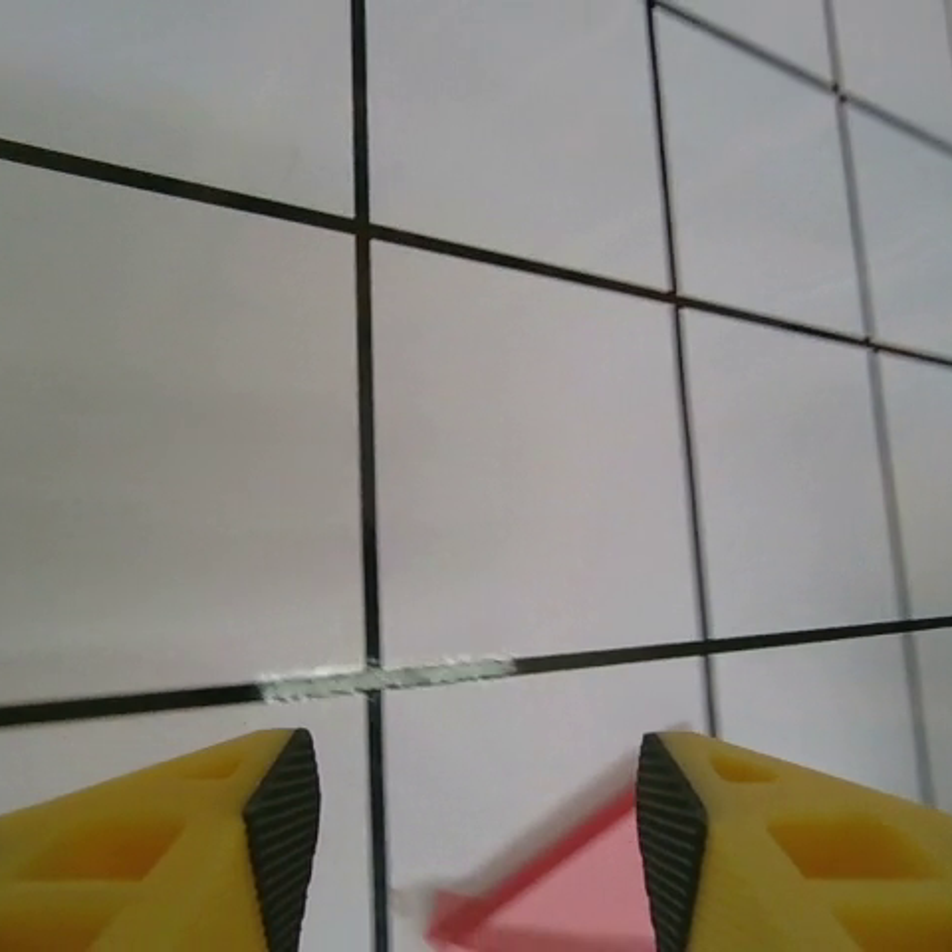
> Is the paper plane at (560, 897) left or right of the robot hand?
Right.
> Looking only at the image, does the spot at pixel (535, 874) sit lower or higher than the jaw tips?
Lower.
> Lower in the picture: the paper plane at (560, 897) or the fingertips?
The paper plane at (560, 897).
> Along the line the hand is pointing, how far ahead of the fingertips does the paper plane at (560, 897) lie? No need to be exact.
5 cm.
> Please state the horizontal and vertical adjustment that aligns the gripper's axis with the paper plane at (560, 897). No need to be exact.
2 cm right, 9 cm down.
